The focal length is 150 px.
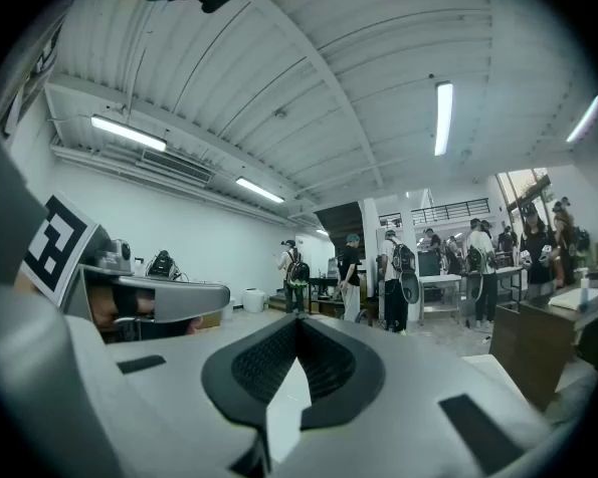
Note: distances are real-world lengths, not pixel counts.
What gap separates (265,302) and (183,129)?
155.75 inches

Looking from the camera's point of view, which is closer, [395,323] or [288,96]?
[288,96]

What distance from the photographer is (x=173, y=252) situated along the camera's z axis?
245.5cm

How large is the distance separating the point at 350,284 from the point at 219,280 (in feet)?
9.13

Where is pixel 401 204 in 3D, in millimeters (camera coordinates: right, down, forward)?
(2077, -698, 2704)

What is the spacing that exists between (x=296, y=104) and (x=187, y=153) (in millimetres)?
1918

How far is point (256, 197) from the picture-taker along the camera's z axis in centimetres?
371.4

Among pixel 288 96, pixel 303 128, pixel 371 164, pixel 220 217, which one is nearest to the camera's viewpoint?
pixel 288 96

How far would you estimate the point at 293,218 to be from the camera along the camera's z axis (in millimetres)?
4597

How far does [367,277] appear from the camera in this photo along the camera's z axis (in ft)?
10.25

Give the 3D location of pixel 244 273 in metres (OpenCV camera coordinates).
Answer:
(-1.383, 0.889, 3.693)

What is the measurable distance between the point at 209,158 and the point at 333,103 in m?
2.09

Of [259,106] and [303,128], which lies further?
[303,128]

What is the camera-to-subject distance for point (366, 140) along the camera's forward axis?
172.5cm

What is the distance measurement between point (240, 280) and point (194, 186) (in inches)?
94.61

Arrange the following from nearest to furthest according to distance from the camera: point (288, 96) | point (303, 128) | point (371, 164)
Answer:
point (288, 96) → point (303, 128) → point (371, 164)

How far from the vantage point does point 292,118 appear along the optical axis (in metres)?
1.59

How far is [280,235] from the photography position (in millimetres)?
4886

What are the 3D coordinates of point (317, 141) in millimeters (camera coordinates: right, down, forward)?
(267, -1423, 1968)

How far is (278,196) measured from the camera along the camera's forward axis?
9.964 feet

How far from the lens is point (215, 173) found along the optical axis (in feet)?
8.61

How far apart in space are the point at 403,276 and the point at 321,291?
2.24 meters

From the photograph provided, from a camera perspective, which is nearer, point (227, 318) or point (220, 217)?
point (227, 318)
